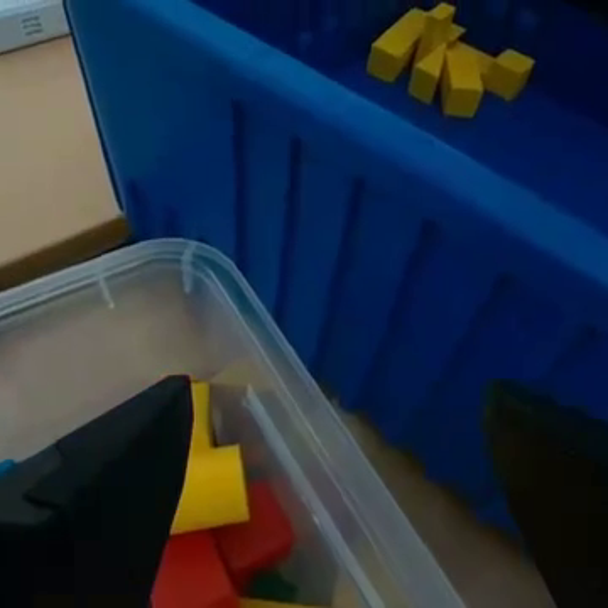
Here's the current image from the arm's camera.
[INFO] the red block at (254, 542) forward separation from the jaw tips along the gripper's pointing direction: 3.3 inches
[INFO] side offset from the jaws to the red block at (254, 542): left: 1.1 inches
